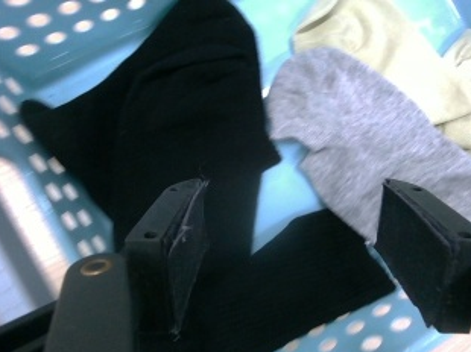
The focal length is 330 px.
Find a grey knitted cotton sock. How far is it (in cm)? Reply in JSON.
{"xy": [339, 110], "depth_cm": 19.2}
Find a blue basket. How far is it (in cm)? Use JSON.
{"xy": [26, 49], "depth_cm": 16.2}
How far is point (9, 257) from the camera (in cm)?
10.6
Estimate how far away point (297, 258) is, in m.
0.19
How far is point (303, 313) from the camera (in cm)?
17.1
